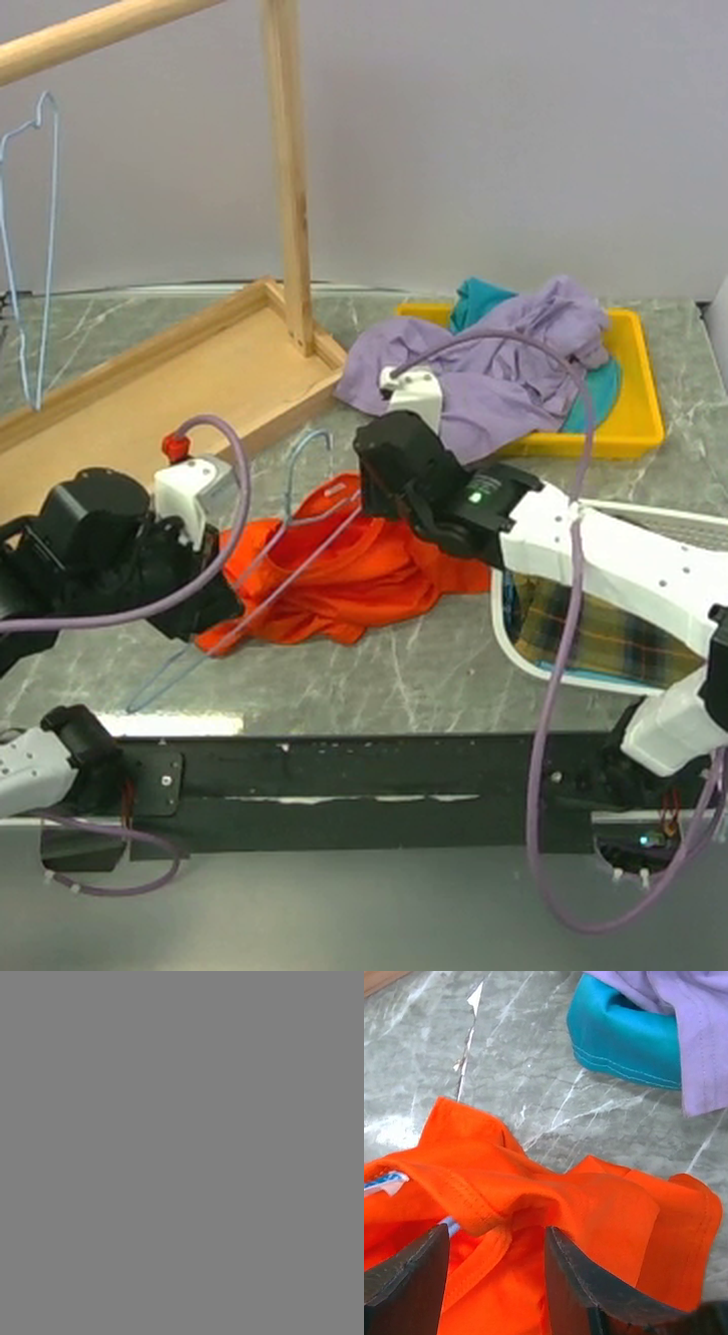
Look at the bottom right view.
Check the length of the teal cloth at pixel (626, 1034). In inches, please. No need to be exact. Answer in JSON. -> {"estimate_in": 3}
